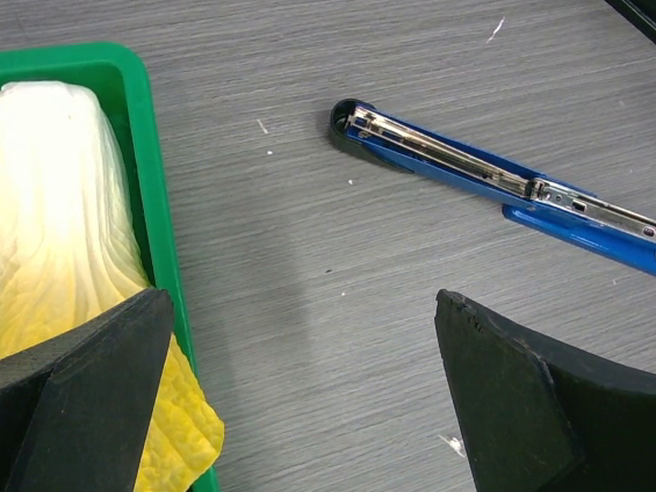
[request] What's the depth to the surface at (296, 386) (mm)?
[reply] About 284 millimeters.
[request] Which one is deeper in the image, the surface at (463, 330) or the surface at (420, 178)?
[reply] The surface at (420, 178).
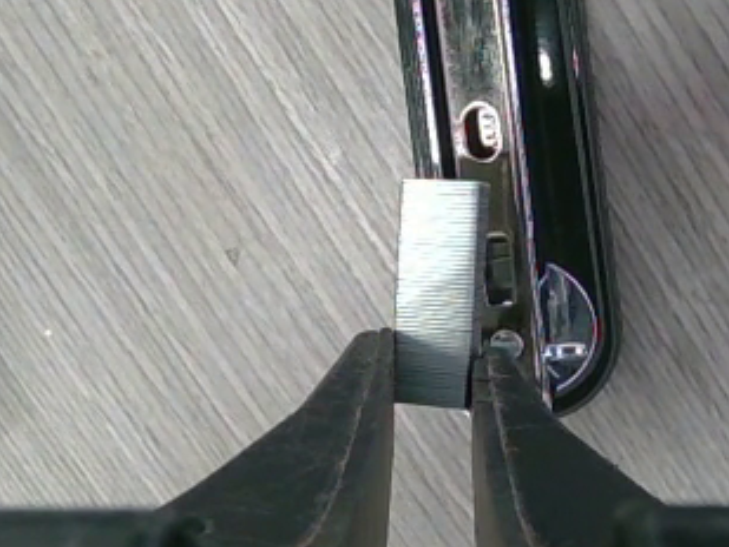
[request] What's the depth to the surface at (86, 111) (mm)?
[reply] About 203 millimeters.
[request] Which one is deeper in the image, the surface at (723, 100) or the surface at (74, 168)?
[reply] The surface at (74, 168).
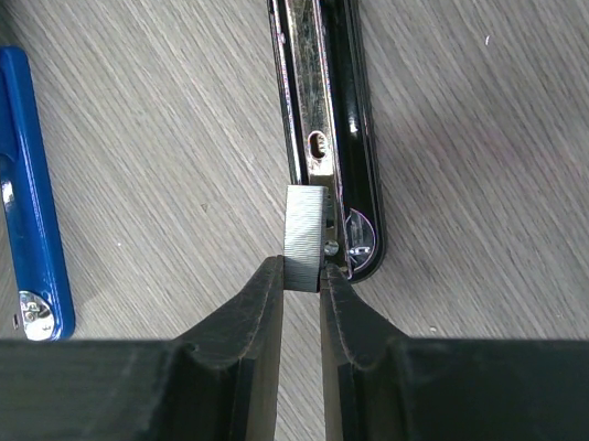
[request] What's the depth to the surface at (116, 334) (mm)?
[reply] About 231 millimeters.
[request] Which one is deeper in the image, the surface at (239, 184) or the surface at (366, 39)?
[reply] The surface at (239, 184).
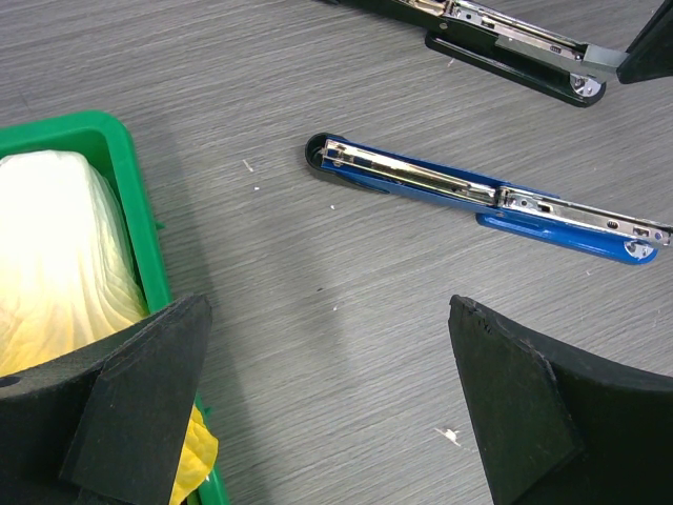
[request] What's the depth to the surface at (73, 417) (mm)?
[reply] About 71 millimeters.
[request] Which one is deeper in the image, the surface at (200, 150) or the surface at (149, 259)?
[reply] The surface at (200, 150).
